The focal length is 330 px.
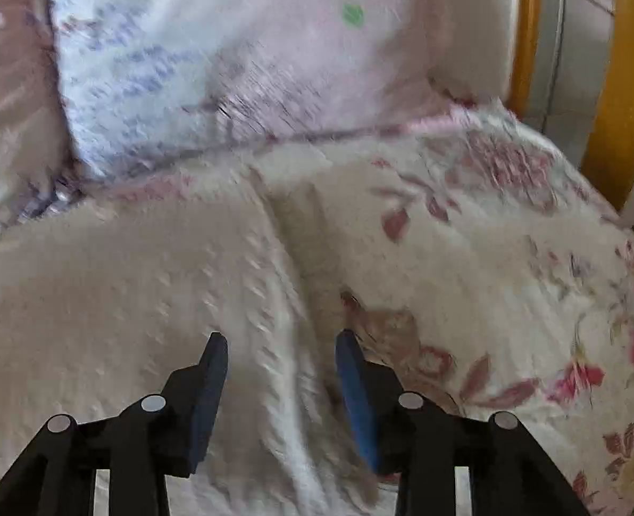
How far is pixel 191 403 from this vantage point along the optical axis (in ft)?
0.255

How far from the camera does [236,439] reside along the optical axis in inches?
5.02

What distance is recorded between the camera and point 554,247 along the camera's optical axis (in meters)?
0.212

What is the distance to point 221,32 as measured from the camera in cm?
21.9

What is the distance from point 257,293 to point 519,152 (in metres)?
0.324

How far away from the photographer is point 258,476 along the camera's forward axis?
11.5 centimetres

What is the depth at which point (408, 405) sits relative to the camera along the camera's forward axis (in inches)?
3.07

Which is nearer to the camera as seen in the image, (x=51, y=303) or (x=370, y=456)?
(x=370, y=456)

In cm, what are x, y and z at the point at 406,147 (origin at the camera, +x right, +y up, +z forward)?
(9.2, 11.0, 30.8)

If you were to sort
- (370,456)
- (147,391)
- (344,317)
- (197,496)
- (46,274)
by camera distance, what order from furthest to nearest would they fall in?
(46,274)
(344,317)
(147,391)
(197,496)
(370,456)

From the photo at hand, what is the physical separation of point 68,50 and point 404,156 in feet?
1.152

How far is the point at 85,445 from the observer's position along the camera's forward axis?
5.7 cm

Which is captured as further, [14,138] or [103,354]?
[14,138]

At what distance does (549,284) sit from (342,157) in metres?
0.208

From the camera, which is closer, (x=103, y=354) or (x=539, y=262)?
(x=103, y=354)

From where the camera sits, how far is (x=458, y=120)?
0.348 meters

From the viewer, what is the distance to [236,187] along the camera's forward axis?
0.874 feet

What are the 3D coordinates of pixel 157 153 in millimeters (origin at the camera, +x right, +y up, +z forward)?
(-157, 105, 286)

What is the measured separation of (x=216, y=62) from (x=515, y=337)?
0.994 ft

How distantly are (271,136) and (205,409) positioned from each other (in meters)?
0.279

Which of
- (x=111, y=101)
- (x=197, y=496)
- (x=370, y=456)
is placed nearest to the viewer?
(x=370, y=456)

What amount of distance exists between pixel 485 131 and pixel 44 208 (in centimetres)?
50.6

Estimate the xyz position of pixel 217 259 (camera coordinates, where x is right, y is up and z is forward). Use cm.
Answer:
(-6.4, -0.1, 20.4)
